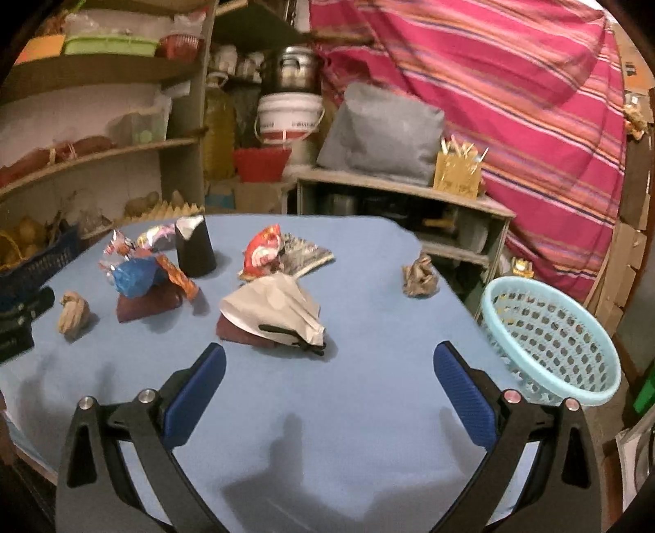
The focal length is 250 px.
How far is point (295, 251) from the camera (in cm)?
35.9
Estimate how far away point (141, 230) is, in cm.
47.2
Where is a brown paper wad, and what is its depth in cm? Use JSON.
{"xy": [420, 275], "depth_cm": 28.2}
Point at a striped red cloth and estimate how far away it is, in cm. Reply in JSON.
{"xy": [512, 103], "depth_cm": 72.2}
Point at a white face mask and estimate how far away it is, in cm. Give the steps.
Location: (278, 314)
Opposite edges: (231, 293), (320, 320)
Size in the image = sqrt((320 - 231)^2 + (320 - 293)^2) = 93 px
Real size: about 7.7 cm
Distance from the camera = focal length * real size / size in the image = 250 * 7.7 / 93 = 20.7 cm
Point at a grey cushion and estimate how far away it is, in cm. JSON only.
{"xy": [385, 131], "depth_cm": 76.1}
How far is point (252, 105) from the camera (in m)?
1.000
